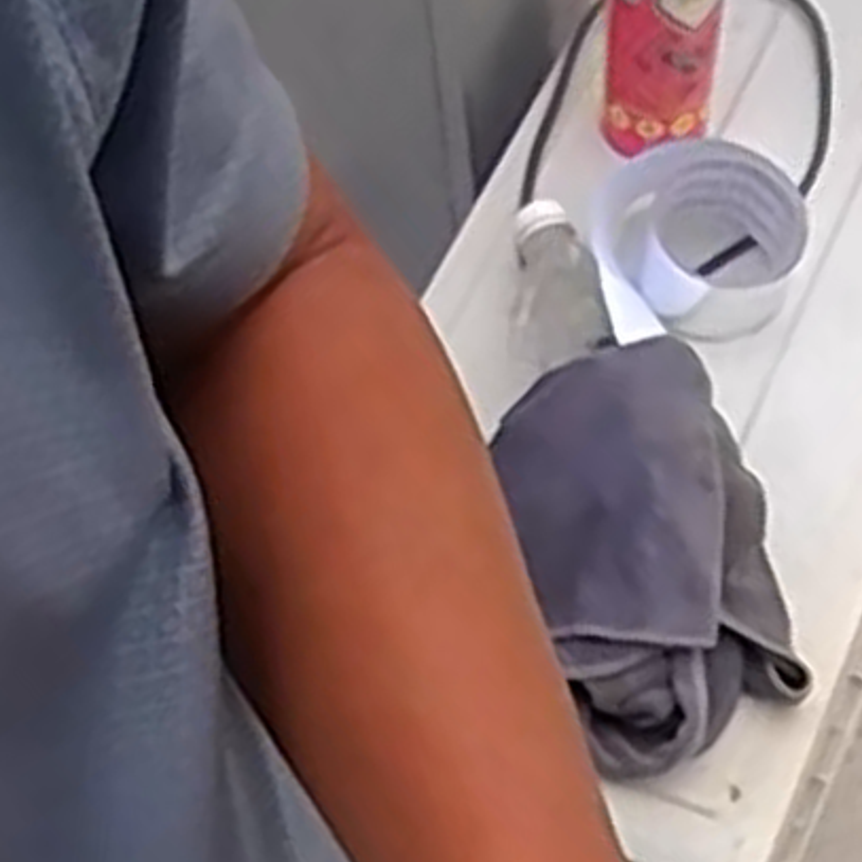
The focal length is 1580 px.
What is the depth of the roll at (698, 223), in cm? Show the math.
Opposite edges: (591, 240), (808, 240)
True span ~ 12.5 cm
Span in pixels = 808 - 591 = 217 px
Distance = focal length * true span / span in pixels = 1580 * 12.5 / 217 = 91.0 cm
